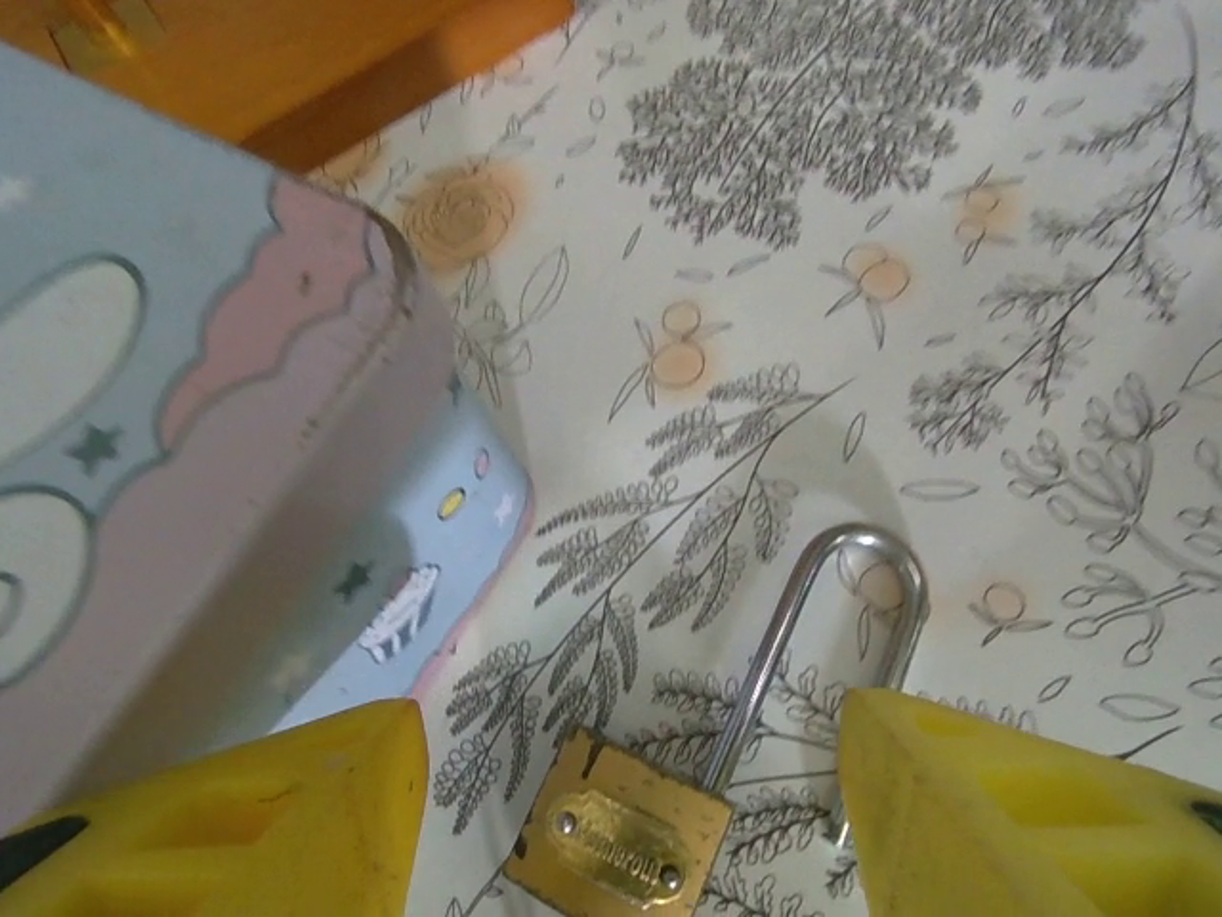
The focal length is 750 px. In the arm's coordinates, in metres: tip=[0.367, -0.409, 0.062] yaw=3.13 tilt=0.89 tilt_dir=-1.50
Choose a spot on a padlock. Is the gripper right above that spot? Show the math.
Padlock: pixel (621, 835)
Going straight down, the gripper lands at: (652, 747)
Error right in the picture: about -0.005 m
Error up in the picture: about -0.012 m
Picture right, in the arm's axes = (cos(yaw), sin(yaw)) = (cos(3.13), sin(3.13)) = (-1.000, 0.012)
Picture up, in the arm's axes = (-sin(yaw), cos(yaw)) = (-0.012, -1.000)
Move = error right * picture right + error up * picture up = -0.005 * (-1.000, 0.012) + (-0.012) * (-0.012, -1.000) = (0.005, 0.012) m
Target = tip + move = (0.367, -0.409) + (0.005, 0.012) = (0.372, -0.397) m
Distance to move = sqrt(0.005^2 + 0.012^2) = 0.013 m
Lined up (within 0.02 m)? 0.013 < 0.02, so yes
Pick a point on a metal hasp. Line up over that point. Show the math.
Metal hasp: pixel (860, 535)
Going straight down, the gripper lands at: (652, 747)
Error right in the picture: about 0.040 m
Error up in the picture: about 0.037 m
Picture right, in the arm's axes = (cos(yaw), sin(yaw)) = (cos(3.13), sin(3.13)) = (-1.000, 0.012)
Picture up, in the arm's axes = (-sin(yaw), cos(yaw)) = (-0.012, -1.000)
Move = error right * picture right + error up * picture up = 0.040 * (-1.000, 0.012) + 0.037 * (-0.012, -1.000) = (-0.040, -0.037) m
Target = tip + move = (0.367, -0.409) + (-0.040, -0.037) = (0.327, -0.446) m
Distance to move = sqrt((-0.040)^2 + (-0.037)^2) = 0.054 m
Lined up to begin with (within 0.02 m)? 0.054 >= 0.02, so no
